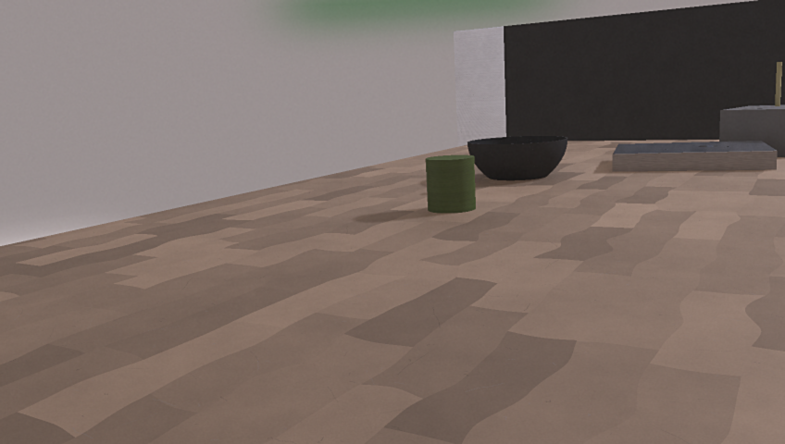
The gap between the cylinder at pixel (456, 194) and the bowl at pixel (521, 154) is 16.6cm.
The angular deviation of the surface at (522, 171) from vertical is 40°.
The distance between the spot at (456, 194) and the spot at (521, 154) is 21.9cm.
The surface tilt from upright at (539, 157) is 22°.
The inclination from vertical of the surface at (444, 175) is 0°.
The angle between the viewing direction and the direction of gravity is 79°.
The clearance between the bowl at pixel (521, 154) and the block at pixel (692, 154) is 6.5cm.
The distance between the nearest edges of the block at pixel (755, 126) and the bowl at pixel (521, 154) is 28.1cm.
